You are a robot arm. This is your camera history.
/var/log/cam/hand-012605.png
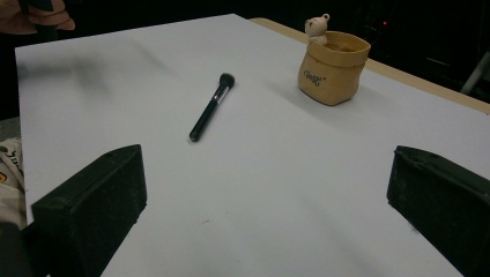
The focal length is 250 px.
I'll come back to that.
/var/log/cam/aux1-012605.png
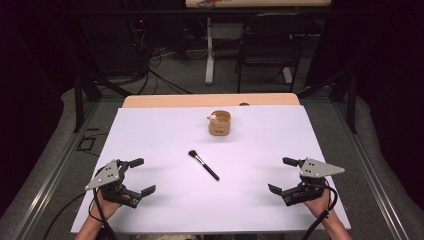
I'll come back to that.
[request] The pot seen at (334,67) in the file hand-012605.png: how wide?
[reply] ~0.075 metres
